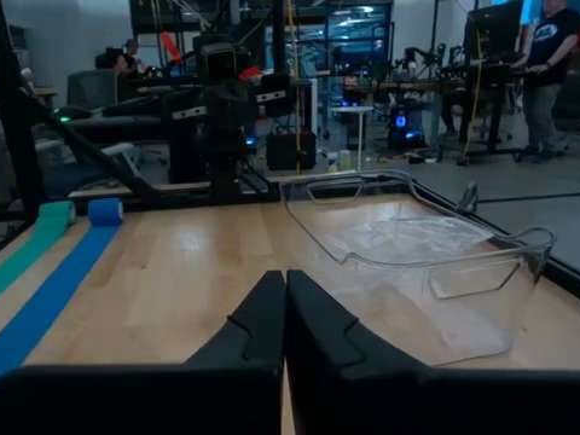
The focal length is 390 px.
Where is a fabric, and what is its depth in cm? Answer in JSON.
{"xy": [540, 97], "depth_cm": 346.8}
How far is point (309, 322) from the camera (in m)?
0.074
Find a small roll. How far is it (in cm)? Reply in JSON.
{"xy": [105, 209], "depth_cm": 65.5}
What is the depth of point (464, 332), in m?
0.351
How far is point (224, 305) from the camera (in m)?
0.412
